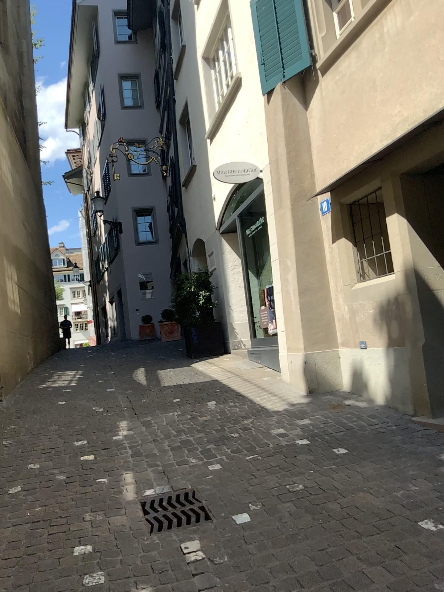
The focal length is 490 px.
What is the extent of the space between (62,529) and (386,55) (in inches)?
176

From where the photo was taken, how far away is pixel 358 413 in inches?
177

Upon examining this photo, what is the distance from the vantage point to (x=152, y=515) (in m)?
2.94

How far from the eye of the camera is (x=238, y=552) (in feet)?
8.14

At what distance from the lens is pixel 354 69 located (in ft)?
16.1

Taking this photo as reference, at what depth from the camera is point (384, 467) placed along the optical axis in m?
3.28

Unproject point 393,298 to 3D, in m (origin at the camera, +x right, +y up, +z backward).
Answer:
(1.55, -0.04, -4.48)

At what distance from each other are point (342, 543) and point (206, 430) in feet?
7.04

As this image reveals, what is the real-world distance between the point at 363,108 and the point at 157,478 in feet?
12.3

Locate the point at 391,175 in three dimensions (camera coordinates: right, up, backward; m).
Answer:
(1.53, 1.08, -4.48)

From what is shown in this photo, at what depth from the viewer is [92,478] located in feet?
11.6

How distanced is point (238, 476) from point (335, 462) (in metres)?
0.69

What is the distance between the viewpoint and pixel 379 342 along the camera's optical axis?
15.5ft

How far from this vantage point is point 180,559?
8.08ft

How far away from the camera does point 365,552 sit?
7.68ft

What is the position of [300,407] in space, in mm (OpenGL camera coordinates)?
(784, -1136, -4969)

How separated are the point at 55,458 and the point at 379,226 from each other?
3582mm
